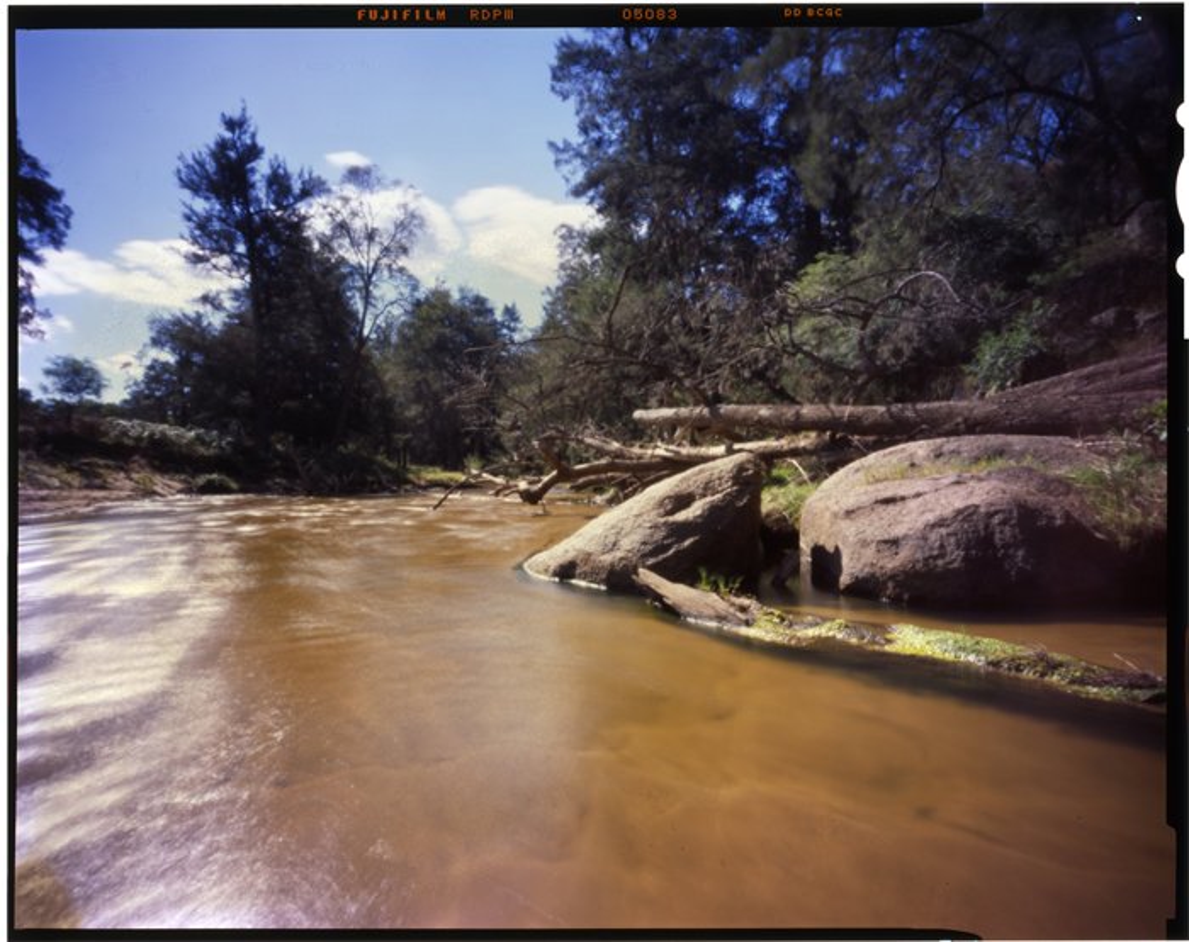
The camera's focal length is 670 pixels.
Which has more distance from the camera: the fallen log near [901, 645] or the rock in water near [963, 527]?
rock in water
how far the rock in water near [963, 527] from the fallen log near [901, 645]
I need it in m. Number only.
1.07
